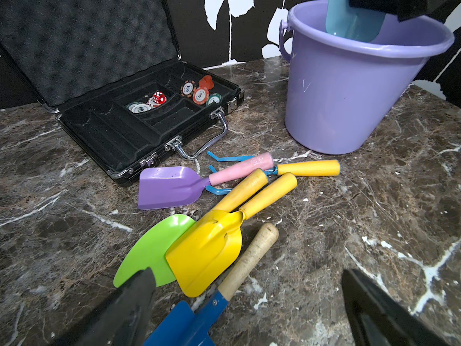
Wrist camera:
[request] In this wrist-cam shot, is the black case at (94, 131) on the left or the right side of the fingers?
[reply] left
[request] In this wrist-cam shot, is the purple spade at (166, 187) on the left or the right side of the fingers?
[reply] left
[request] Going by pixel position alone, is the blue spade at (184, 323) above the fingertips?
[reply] No.
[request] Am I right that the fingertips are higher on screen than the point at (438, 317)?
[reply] Yes.
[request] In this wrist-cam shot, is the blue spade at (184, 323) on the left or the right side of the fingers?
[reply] left
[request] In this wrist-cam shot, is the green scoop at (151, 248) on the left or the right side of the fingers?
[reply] left
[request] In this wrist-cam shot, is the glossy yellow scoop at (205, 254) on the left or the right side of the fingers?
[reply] left
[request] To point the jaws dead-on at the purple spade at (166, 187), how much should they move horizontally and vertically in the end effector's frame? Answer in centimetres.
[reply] Left 11.8 cm; down 6.6 cm.
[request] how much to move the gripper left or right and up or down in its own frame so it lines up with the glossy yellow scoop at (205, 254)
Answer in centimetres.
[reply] Left 4.7 cm; down 9.4 cm.
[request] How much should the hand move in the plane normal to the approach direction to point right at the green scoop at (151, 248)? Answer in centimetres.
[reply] Left 11.4 cm; down 9.8 cm.
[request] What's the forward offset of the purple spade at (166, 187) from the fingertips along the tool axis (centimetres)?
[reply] Approx. 18.1 cm.
